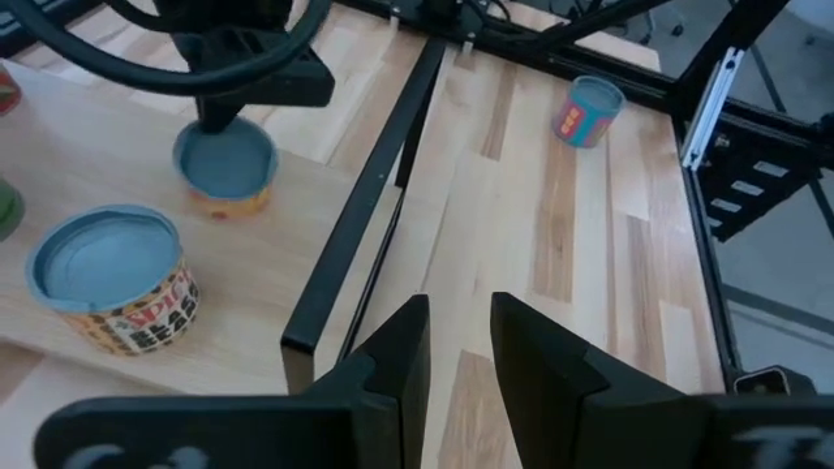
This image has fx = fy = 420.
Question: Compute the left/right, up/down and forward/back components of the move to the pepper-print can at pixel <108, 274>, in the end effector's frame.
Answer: 6.7 in to the left; 1.3 in down; 3.8 in forward.

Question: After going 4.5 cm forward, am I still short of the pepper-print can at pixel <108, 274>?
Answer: Yes.

